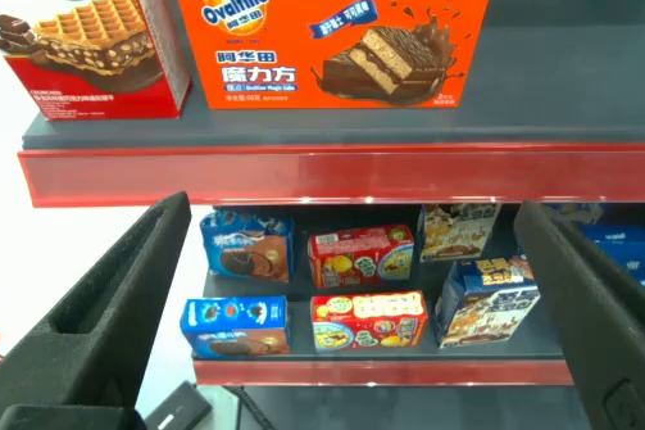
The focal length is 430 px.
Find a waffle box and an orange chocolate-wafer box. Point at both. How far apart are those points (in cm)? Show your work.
Waffle box: at (89, 57), depth ~ 25.2 cm
Orange chocolate-wafer box: at (334, 51), depth ~ 25.5 cm
Difference across the image ~ 14.7 cm
Depth difference = 25.5 - 25.2 = 0.3 cm
Total distance = sqrt(difference across the image**2 + depth difference**2) = sqrt(14.7**2 + 0.3**2) = 14.7 cm
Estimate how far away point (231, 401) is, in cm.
104.8
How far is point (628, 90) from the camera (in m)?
0.304
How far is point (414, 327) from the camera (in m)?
0.578
